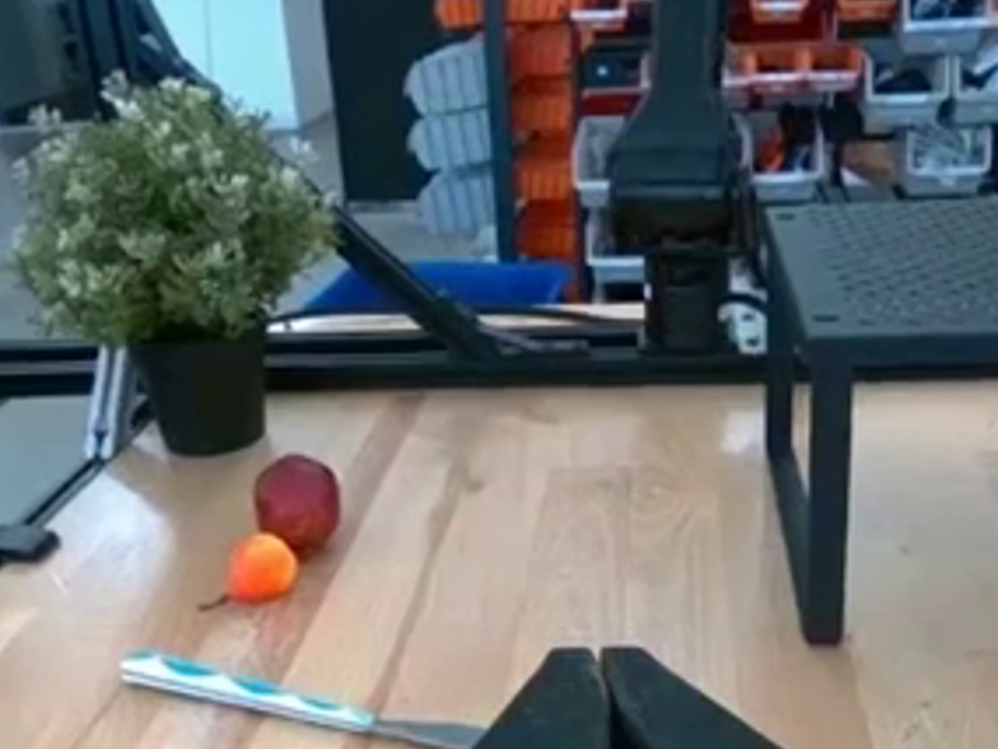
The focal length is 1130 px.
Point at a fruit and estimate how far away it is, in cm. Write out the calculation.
Pixel: (292, 495)
Edge pixels: (295, 456), (295, 551)
Apparent size = 551 - 456 = 95 px
True size ≈ 4.8 cm
Depth = focal length · true size / apparent size = 1130 · 4.8 / 95 = 57.1 cm
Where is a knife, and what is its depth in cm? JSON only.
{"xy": [152, 670], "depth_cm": 47.7}
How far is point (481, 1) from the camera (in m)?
2.695
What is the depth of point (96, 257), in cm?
59.6
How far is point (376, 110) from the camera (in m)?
4.947
